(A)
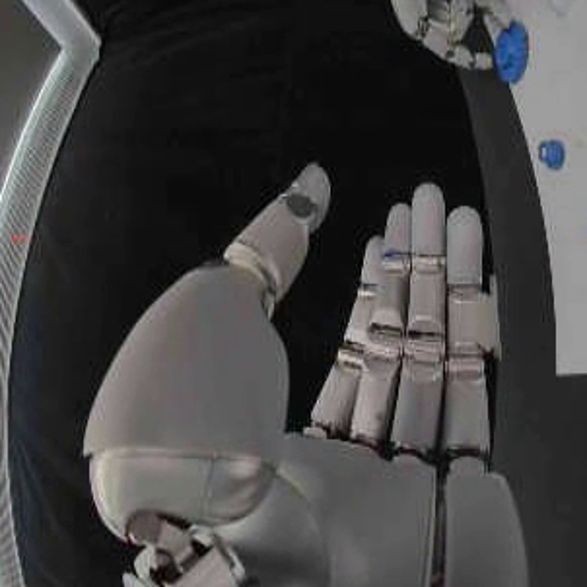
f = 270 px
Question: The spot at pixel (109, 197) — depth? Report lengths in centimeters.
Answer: 85.6 cm

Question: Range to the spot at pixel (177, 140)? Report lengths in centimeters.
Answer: 83.8 cm

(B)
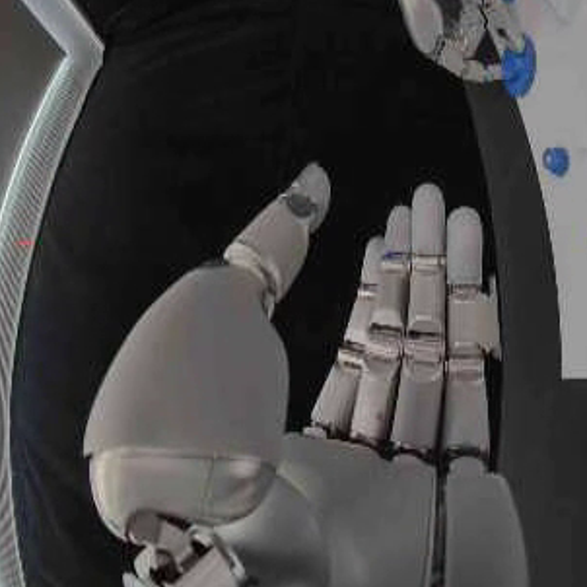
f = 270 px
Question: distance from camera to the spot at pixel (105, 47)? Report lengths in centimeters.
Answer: 123.0 cm

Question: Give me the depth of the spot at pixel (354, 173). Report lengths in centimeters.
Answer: 56.8 cm

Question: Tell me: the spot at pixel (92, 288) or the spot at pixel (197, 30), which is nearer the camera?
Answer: the spot at pixel (92, 288)

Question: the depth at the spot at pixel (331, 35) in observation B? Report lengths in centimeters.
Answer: 71.8 cm

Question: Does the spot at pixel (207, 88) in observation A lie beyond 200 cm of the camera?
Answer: no

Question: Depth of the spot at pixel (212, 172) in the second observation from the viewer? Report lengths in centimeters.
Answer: 78.3 cm

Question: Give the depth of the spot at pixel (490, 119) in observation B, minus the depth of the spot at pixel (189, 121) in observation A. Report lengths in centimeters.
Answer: -53.1 cm

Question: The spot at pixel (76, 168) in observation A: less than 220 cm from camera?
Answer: yes

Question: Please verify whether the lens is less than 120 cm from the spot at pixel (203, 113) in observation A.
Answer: yes

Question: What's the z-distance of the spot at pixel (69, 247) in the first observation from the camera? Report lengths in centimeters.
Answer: 85.5 cm

